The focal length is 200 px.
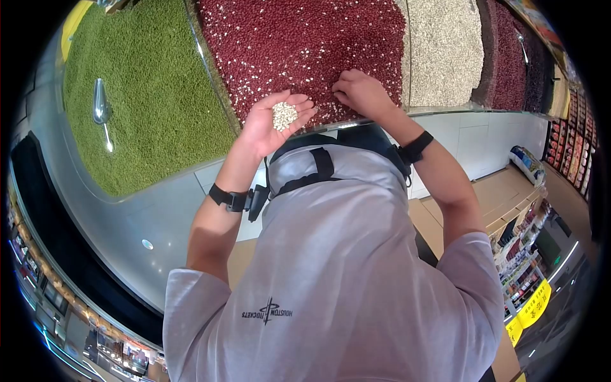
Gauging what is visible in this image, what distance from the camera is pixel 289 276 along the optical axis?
0.212m

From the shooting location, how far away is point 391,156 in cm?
39.0

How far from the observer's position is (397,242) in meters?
0.258

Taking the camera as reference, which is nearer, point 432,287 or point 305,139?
point 432,287

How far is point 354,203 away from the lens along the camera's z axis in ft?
0.979

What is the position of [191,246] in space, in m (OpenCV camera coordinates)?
(-0.210, 0.088, 0.309)

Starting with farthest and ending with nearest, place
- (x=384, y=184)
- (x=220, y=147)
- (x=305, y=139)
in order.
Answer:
(x=305, y=139) > (x=220, y=147) > (x=384, y=184)

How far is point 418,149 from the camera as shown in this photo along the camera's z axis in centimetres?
31.4

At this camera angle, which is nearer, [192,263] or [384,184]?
[192,263]

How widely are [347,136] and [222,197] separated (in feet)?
2.422

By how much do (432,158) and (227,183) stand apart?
1.206ft

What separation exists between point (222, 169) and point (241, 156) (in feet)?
0.142

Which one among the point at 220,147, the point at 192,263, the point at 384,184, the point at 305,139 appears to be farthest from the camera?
the point at 305,139

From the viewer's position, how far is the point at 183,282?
231 mm

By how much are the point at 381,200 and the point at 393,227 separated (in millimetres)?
56

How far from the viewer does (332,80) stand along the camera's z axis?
37.4cm

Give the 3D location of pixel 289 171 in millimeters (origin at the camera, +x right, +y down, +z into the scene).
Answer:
(-37, -60, 437)

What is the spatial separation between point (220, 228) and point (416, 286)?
31.3 cm

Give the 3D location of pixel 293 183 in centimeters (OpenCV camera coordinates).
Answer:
(-2.4, -2.9, 40.2)

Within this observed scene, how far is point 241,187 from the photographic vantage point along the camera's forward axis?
1.114 feet

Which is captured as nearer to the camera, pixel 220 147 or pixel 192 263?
pixel 192 263

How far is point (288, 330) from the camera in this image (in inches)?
6.63

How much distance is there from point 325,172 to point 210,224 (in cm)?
23.0
